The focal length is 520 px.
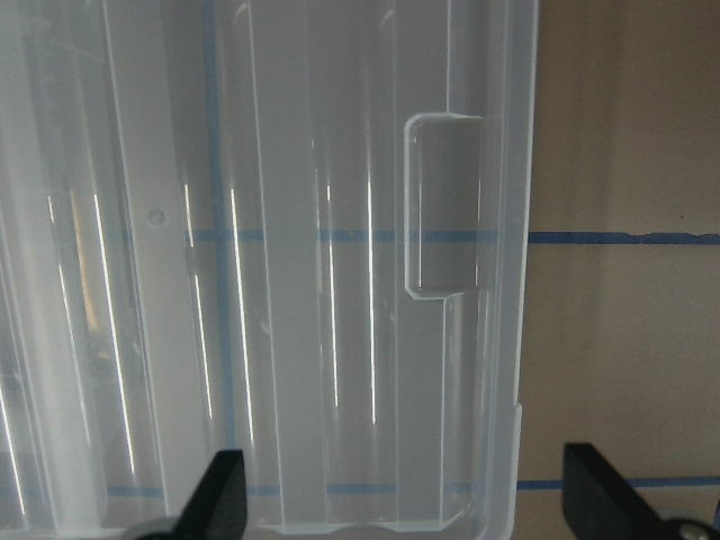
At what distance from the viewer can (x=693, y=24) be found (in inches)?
15.99

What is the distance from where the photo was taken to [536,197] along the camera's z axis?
0.435 metres

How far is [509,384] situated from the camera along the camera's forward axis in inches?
10.48

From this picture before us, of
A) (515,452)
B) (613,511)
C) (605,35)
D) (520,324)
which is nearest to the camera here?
(613,511)

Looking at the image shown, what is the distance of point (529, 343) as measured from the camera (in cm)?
46.8

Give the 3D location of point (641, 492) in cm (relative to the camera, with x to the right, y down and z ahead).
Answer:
(27.4, 21.8, 51.1)

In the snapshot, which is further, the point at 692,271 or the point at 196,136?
the point at 692,271

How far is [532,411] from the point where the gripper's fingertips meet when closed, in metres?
0.364

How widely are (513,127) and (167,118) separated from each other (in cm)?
26.3

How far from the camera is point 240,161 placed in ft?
1.376

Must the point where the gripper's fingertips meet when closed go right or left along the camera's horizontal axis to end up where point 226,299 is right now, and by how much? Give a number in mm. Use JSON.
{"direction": "left", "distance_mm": 128}

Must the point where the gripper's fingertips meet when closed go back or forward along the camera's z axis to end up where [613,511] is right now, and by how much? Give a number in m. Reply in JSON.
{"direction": "back", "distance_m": 0.044}

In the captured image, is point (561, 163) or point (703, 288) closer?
point (561, 163)

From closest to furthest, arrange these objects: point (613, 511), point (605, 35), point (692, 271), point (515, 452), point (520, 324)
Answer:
point (613, 511) < point (520, 324) < point (515, 452) < point (605, 35) < point (692, 271)

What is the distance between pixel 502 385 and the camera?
10.61 inches

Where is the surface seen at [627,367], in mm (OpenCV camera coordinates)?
(241, 89, 476)

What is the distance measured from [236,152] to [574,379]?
35.7 centimetres

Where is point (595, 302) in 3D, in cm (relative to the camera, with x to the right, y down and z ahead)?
(20.5, 2.8, 45.9)

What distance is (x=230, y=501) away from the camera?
0.426 ft

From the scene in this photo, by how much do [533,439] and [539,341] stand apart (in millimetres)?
99

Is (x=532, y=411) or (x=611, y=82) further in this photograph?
(x=532, y=411)

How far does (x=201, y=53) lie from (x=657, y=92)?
360 millimetres

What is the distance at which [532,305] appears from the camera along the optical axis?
45.9 cm

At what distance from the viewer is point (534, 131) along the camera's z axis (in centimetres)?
42.3

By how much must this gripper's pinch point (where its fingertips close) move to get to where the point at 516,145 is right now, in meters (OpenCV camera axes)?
(0.076, -0.128, 0.136)

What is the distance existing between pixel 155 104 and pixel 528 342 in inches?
14.50

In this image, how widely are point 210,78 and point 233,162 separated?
0.214ft
